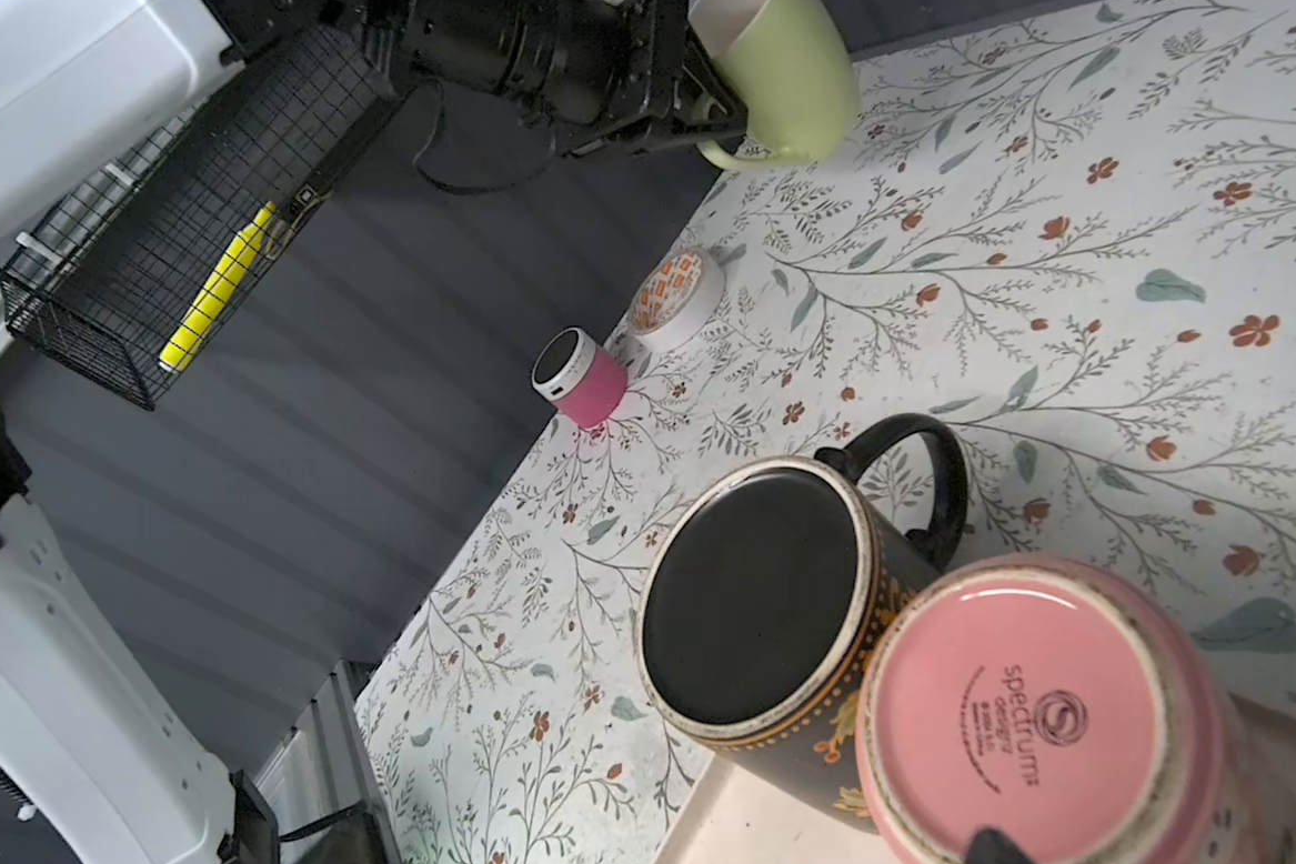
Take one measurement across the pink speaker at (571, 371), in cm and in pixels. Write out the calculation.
Real size ≈ 8.0 cm
Opposite edges: (544, 346), (613, 411)
Size in the image = √((613 − 544)² + (411 − 346)²) = 95 px
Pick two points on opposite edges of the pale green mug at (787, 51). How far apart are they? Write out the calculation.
Real size ≈ 8.3 cm
Opposite edges: (709, 57), (845, 47)
Size in the image = √((845 − 709)² + (57 − 47)²) = 136 px
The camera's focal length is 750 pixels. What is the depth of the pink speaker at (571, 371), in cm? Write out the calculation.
Depth = focal length × real size / size in the image = 750 × 8.0 / 95 = 63.2 cm
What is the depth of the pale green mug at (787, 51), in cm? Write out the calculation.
Depth = focal length × real size / size in the image = 750 × 8.3 / 136 = 45.8 cm
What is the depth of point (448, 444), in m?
0.745
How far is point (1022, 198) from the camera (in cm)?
44.6
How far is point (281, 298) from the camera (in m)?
0.642
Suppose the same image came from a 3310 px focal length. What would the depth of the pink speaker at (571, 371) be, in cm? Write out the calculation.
Depth = focal length × real size / size in the image = 3310 × 8.0 / 95 = 278.7 cm
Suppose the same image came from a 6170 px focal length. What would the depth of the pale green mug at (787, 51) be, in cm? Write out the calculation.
Depth = focal length × real size / size in the image = 6170 × 8.3 / 136 = 376.6 cm
